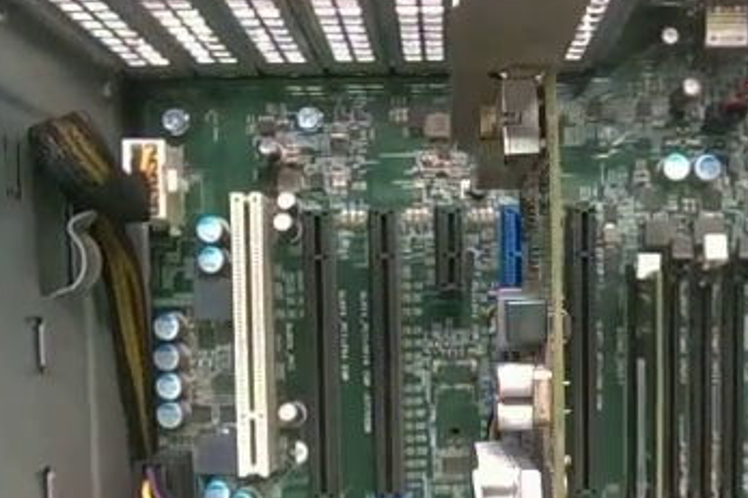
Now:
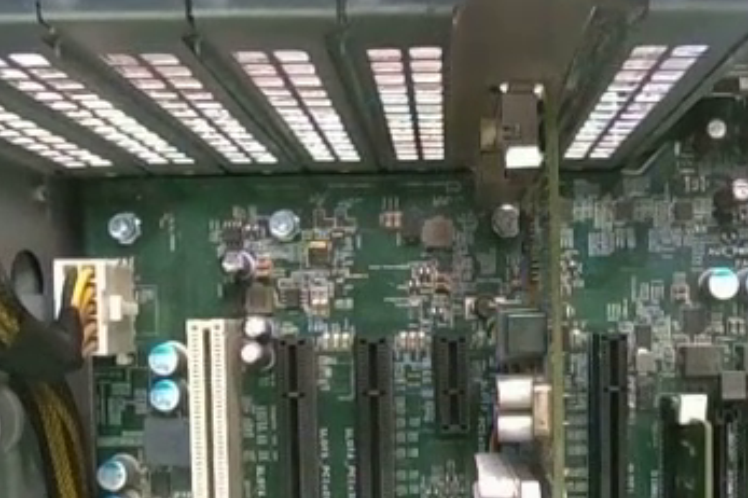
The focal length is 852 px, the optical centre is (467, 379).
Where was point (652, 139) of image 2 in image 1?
[612, 42]
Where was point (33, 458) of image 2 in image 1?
[103, 305]
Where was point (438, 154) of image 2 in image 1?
[438, 54]
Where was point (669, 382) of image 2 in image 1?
[632, 252]
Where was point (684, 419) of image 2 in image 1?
[641, 274]
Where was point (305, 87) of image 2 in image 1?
out of view
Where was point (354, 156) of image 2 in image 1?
[369, 56]
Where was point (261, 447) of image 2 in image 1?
[290, 306]
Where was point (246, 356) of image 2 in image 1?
[279, 225]
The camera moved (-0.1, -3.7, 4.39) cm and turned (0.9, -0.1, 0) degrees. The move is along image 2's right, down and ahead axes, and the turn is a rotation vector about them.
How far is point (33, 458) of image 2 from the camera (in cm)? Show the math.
Match in image 1: (103, 305)
Lens distortion: small
Corrected for the turn = (103, 305) rotated by (-0.9, 0.1, 0) degrees = (105, 319)
Disparity in y = 319 − 458 = -139 px
Pixels from centre = 319 − 379 = -60 px
Depth = (focal length × move down − pixels from centre × move ahead) ÷ disparity = (852 × (-3.7) − (-60) × 4.39) ÷ (-139) = (-3152.4 − (-263.4)) ÷ (-139) = -2889 ÷ (-139) = 20.8 cm
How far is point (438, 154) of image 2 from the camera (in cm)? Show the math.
Match in image 1: (438, 54)
Lens distortion: small
Corrected for the turn = (438, 54) rotated by (-0.9, 0.1, 0) degrees = (440, 69)
Disparity in y = 69 − 154 = -85 px
Pixels from centre = 69 − 379 = -310 px
Depth = (focal length × move down − pixels from centre × move ahead) ÷ disparity = (852 × (-3.7) − (-310) × 4.39) ÷ (-85) = (-3152.4 − (-1360.9)) ÷ (-85) = -1791.5 ÷ (-85) = 21.1 cm
